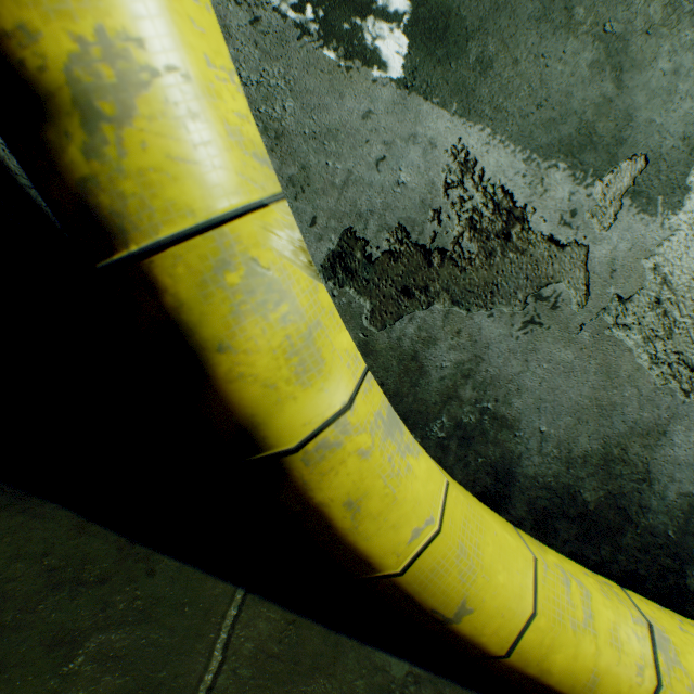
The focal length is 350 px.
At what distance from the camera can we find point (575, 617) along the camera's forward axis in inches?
40.8

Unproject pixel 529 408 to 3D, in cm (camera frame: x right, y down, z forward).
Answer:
(79, 26, 150)

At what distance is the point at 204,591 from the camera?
1077 mm

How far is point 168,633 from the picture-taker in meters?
0.97

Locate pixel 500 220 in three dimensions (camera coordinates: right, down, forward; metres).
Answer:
(0.66, -0.55, 1.50)

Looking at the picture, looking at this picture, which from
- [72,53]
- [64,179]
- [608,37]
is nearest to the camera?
[72,53]

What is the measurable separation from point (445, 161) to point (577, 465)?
141cm

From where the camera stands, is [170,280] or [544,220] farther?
[544,220]

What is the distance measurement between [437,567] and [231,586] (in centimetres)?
67

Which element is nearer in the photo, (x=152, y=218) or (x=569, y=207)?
(x=152, y=218)

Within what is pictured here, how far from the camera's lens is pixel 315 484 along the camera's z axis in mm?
789

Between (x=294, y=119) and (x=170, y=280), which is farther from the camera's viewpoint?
(x=294, y=119)

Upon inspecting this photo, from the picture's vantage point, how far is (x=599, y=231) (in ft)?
4.89

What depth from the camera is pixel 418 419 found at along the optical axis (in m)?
1.51

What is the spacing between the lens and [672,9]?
142 centimetres

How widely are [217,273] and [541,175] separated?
59.4 inches

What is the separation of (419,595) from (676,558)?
48.6 inches

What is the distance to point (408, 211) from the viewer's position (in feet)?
4.75

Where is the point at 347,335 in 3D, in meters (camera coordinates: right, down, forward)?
(0.00, -0.03, 0.85)

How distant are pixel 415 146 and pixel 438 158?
11 cm

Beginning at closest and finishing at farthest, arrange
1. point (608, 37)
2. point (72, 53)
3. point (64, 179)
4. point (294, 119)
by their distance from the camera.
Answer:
point (72, 53) → point (64, 179) → point (294, 119) → point (608, 37)

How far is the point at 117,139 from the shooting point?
507 mm

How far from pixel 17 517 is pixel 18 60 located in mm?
1158
